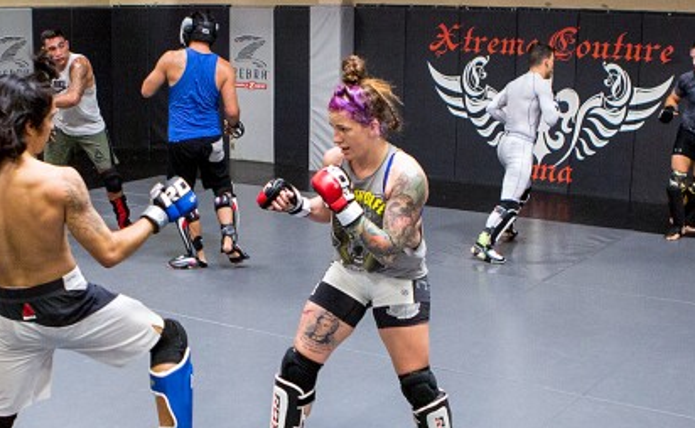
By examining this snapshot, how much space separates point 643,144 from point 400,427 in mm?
7334

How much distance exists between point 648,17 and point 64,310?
935cm

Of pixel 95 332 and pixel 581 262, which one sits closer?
pixel 95 332

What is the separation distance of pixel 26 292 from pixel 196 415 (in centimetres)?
197

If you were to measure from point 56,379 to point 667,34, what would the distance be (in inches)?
321

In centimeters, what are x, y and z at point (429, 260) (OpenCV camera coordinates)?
(71, 40, 931)

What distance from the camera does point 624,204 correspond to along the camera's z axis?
477 inches

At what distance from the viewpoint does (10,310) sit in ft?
13.5

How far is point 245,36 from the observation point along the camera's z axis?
14.7 meters

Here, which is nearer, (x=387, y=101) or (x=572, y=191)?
(x=387, y=101)

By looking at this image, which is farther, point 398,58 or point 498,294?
point 398,58

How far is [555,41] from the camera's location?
12.5m

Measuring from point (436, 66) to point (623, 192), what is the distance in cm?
277

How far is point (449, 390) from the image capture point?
630 centimetres

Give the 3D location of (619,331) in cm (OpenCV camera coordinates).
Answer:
(187, 80, 746)

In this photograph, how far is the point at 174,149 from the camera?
29.6ft

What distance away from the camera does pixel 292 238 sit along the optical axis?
33.2 ft

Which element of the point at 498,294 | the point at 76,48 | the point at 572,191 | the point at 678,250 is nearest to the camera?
the point at 498,294

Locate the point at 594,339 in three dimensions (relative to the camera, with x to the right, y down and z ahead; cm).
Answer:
(166, 84, 728)

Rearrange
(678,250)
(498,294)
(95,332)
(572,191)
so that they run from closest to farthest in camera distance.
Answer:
(95,332), (498,294), (678,250), (572,191)

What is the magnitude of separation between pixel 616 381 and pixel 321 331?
2459 mm

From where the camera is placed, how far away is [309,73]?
14.2m

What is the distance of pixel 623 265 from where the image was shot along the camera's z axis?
30.5 feet
